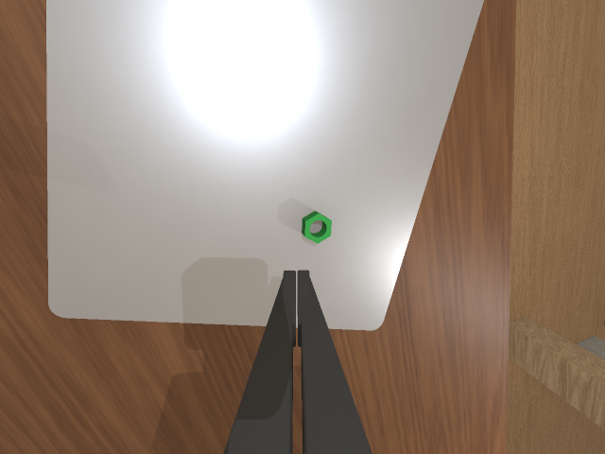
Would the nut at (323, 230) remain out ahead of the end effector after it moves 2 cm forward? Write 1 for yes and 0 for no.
1
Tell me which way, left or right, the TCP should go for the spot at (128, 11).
left
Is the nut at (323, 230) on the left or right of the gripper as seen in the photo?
right
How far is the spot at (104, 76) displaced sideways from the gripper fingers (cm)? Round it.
10 left
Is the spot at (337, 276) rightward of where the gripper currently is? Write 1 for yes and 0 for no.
1
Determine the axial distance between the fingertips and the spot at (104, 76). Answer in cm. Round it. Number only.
6
